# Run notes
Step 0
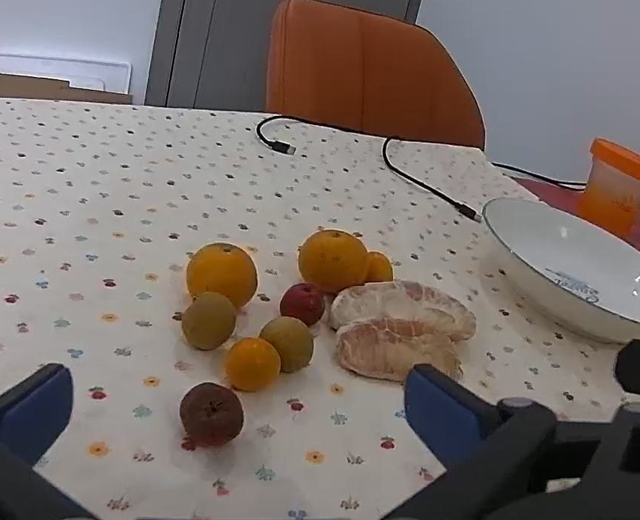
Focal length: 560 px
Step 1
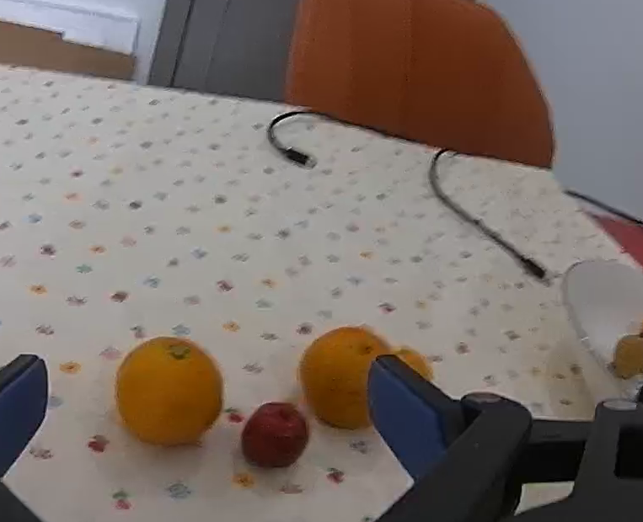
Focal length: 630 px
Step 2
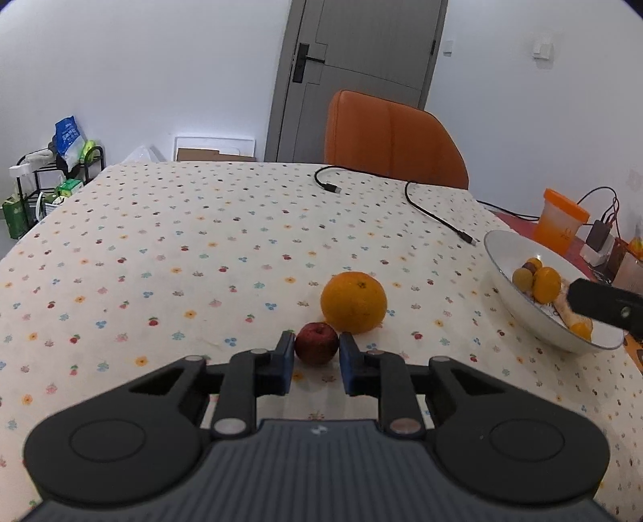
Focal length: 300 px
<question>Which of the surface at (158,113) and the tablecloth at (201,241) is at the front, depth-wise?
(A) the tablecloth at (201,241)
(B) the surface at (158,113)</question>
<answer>A</answer>
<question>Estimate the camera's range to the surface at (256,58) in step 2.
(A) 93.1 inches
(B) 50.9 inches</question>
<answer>B</answer>
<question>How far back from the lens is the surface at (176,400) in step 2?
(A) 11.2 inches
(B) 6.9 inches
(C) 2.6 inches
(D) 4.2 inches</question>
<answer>C</answer>
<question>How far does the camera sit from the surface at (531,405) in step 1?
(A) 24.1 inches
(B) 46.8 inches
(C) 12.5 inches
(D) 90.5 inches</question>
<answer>C</answer>
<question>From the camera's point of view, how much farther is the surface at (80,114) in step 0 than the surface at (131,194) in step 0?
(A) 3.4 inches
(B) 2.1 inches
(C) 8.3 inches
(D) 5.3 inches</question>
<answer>D</answer>
